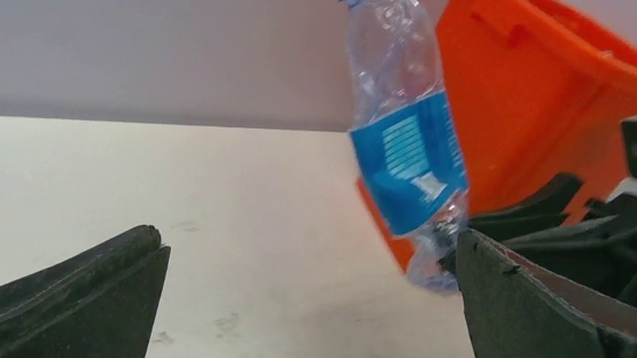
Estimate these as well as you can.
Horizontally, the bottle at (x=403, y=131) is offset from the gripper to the right.
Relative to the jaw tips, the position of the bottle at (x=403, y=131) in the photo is higher.
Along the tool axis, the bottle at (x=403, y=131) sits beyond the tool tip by 10.8 centimetres.
